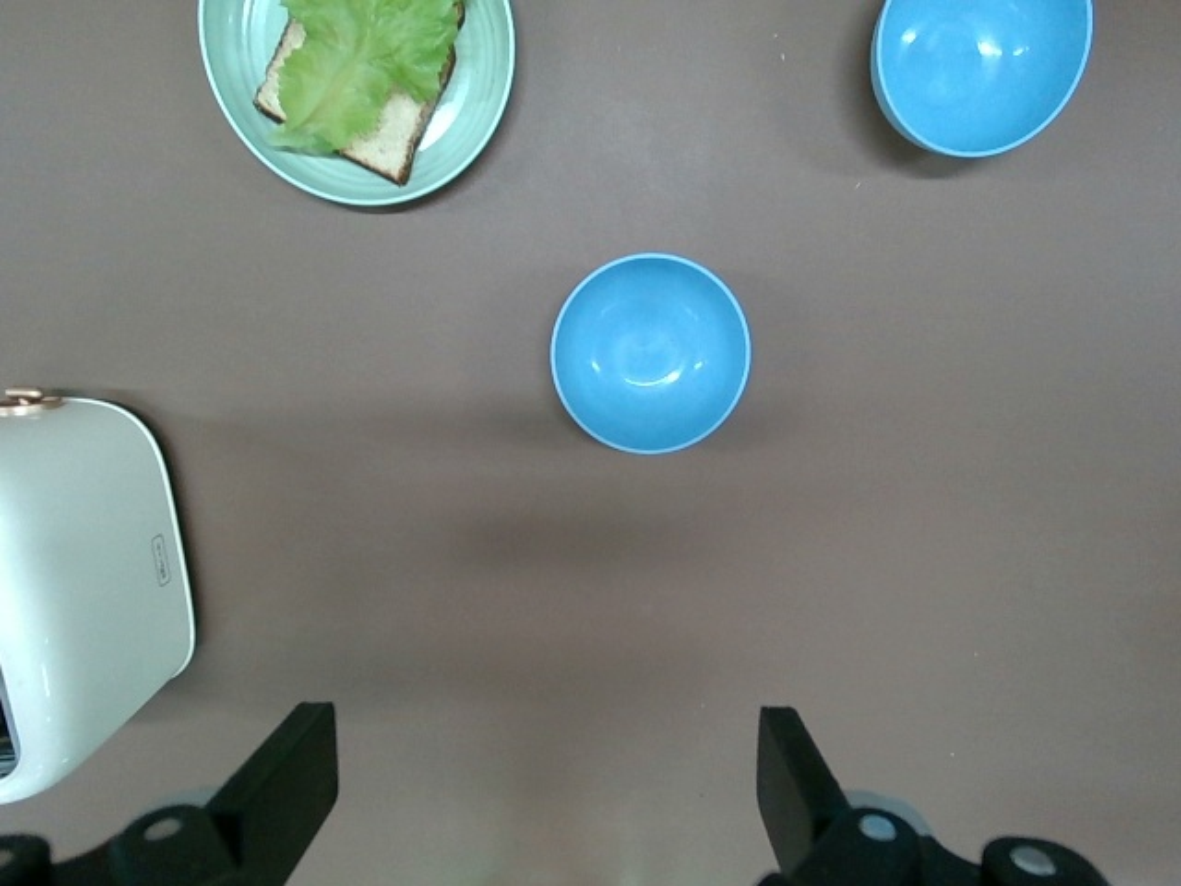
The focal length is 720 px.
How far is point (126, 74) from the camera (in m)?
0.478
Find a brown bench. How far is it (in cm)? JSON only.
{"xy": [923, 556], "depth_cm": 58.0}
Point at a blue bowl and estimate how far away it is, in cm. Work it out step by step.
Pixel: (650, 353)
Endpoints: (550, 354), (751, 354)
Size in pixels = 751 - 550 = 201 px
True size ≈ 13.5 cm
Depth = focal length * true size / size in pixels = 720 * 13.5 / 201 = 48.4 cm
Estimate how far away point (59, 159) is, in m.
0.490
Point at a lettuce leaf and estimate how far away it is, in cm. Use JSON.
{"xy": [366, 56], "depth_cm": 44.7}
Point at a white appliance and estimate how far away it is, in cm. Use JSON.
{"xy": [83, 582], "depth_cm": 43.8}
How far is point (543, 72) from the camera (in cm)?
48.4
